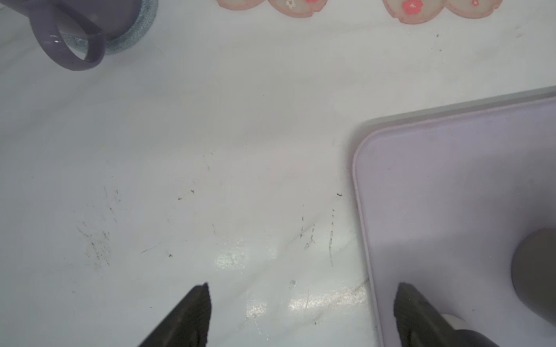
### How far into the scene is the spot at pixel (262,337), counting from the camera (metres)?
0.256 m.

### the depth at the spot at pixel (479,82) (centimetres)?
22.8 cm.

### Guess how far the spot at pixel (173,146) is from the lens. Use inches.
10.1 in.

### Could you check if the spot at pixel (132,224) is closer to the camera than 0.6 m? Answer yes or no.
Yes.

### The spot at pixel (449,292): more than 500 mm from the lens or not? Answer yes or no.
No.

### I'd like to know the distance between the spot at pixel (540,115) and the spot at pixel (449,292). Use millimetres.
176 mm.

